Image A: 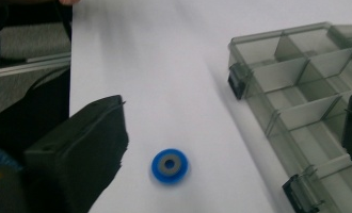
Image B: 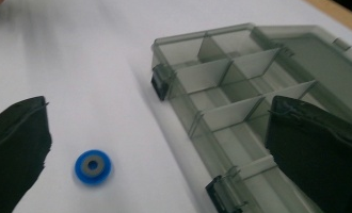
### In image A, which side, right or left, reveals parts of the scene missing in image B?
Left.

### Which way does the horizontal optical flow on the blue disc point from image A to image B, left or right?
Left.

